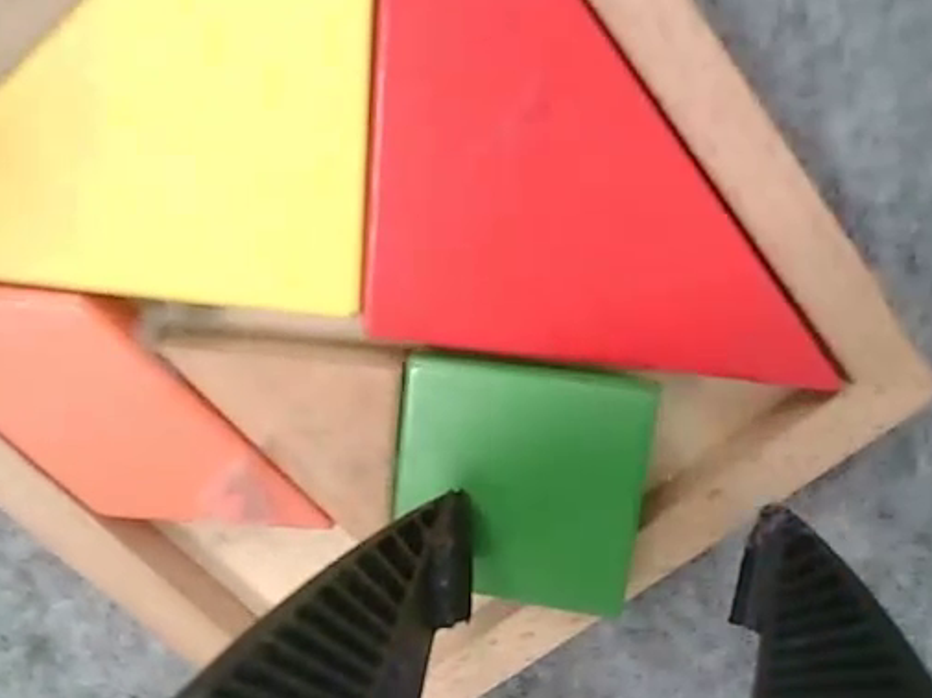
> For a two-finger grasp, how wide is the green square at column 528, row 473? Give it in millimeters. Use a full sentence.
The green square at column 528, row 473 has a width of 37 millimeters.
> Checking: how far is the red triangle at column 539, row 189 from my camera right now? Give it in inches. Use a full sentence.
The red triangle at column 539, row 189 has a depth from the camera of 4.4 inches.
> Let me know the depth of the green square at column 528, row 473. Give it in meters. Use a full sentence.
From where the picture was taken, the green square at column 528, row 473 is about 0.126 meters away.
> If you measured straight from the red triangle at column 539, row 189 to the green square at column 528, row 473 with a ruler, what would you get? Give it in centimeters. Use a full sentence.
As the crow flies, the red triangle at column 539, row 189 to the green square at column 528, row 473 is 4.2 centimeters.
